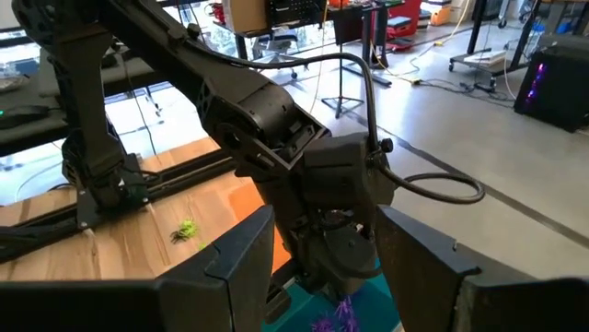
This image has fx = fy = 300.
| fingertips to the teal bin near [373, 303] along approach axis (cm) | 21 |
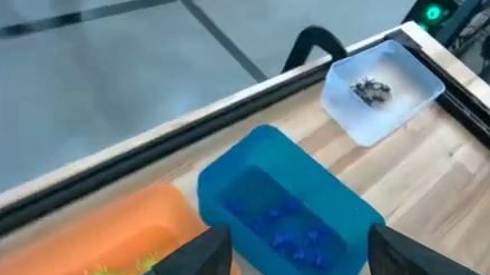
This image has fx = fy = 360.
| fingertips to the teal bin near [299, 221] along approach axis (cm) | 30 |
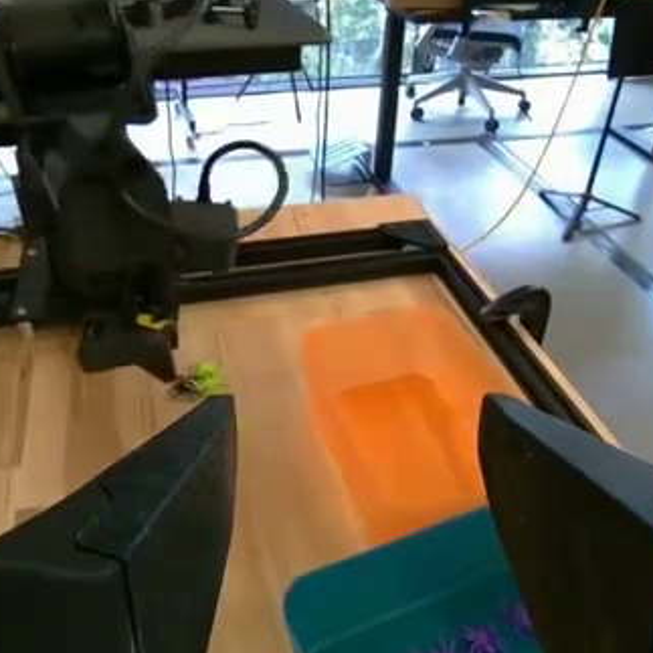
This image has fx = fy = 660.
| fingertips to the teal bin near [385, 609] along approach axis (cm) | 20 |
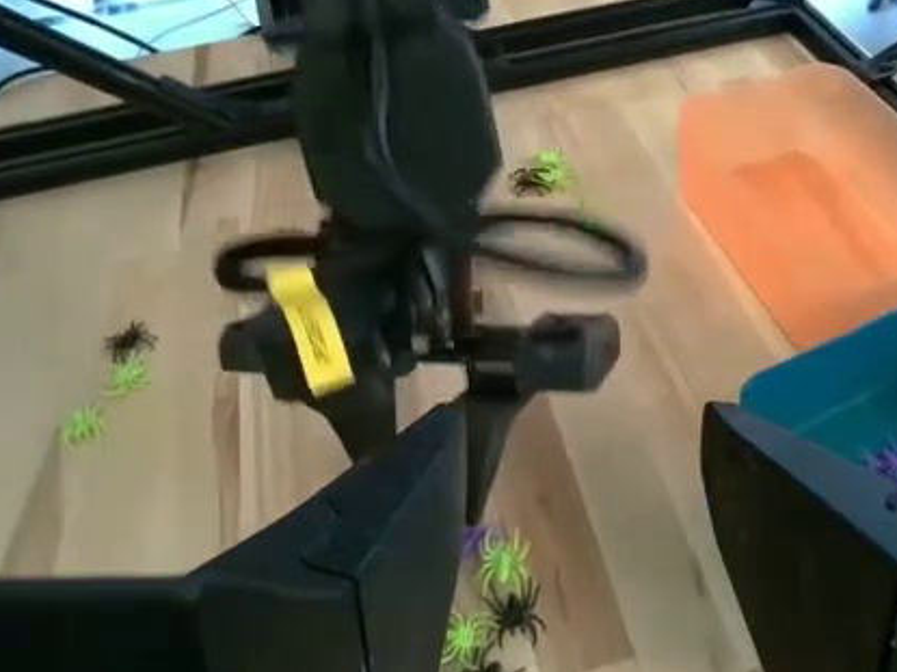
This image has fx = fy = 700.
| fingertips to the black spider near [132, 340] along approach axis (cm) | 32 |
